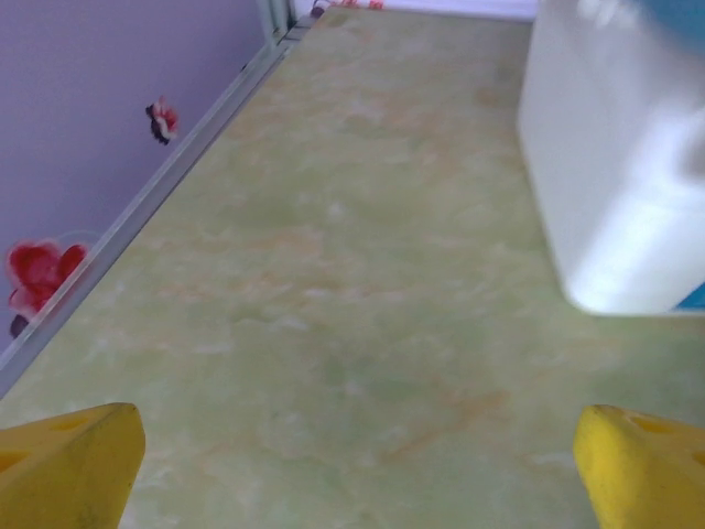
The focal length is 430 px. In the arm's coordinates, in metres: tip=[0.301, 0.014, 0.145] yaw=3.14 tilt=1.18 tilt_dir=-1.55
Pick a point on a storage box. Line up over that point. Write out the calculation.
Storage box: at (617, 164)
Where the gripper would land: (374, 506)
Error right in the picture ≈ 0.105 m
Error up in the picture ≈ 0.108 m
Picture right, in the arm's axes = (cos(yaw), sin(yaw)) = (cos(3.14), sin(3.14)) = (-1.000, 0.002)
Picture up, in the arm's axes = (-sin(yaw), cos(yaw)) = (-0.002, -1.000)
Move = error right · picture right + error up · picture up = 0.105 · (-1.000, 0.002) + 0.108 · (-0.002, -1.000) = (-0.105, -0.108) m
Target = tip + move = (0.301, 0.014) + (-0.105, -0.108) = (0.196, -0.094) m
Distance to move = √((-0.105)² + (-0.108)²) = 0.151 m
Lined up before the move (within 0.02 m)? 0.151 ≥ 0.02, so no
